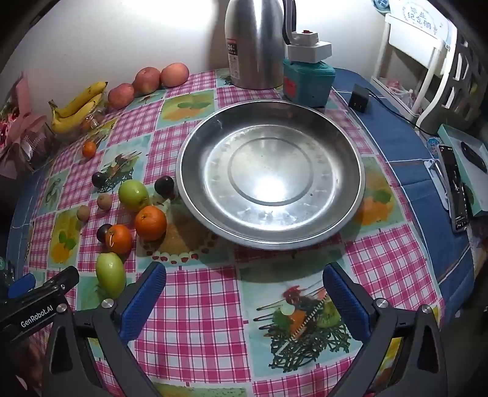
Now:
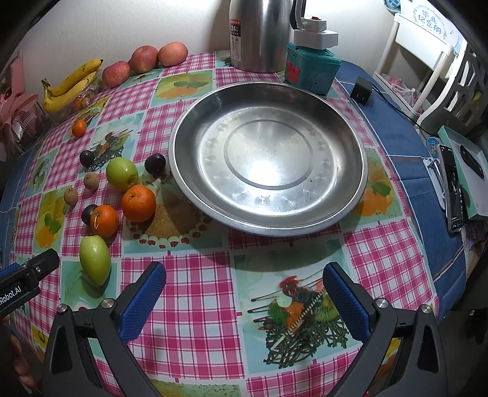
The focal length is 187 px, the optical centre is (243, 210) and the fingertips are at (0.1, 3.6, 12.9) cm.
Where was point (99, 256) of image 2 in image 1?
[115, 271]
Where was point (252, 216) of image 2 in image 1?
[255, 232]
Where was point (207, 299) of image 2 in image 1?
[216, 309]
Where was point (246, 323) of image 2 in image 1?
[252, 330]
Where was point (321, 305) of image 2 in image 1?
[323, 313]
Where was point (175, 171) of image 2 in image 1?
[183, 192]
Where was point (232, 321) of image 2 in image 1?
[239, 329]
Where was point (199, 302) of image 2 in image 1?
[209, 312]
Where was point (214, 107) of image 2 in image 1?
[216, 129]
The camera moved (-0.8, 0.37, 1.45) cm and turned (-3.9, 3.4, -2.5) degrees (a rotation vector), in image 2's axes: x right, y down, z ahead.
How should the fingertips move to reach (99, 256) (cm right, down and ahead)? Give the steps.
Same point in image 1: (115, 271)
Lens distortion: too large to triangulate
Estimated depth ~ 14.5 cm
Right of the camera ~ -14.6 cm
Down from the camera ~ 4.7 cm
Offset = (right, down, depth) - fingertips = (-14.6, 4.7, 14.5) - (0.1, 3.6, 12.9) = (-14.7, 1.1, 1.6) cm
Between the fingers? no
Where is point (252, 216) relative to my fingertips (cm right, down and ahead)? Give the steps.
Same point in image 1: (255, 232)
Lens distortion: small
Without the rotation = (255, 232) rotated by (3.9, -3.4, 2.5) degrees = (243, 219)
Shift in x = 243 - 252 = -9 px, too small to triangulate
Estimated depth ~ 18.4 cm
Right of the camera = (x - centre x) * depth / focal length = (252 - 243) * 18.4 / 187 = 0.9 cm
Down from the camera = (y - centre y) * depth / focal length = (216 - 210) * 18.4 / 187 = 0.6 cm
Offset = (right, down, depth) - fingertips = (0.9, 0.6, 18.4) - (0.1, 3.6, 12.9) = (0.8, -3.0, 5.5) cm
Between the fingers? no
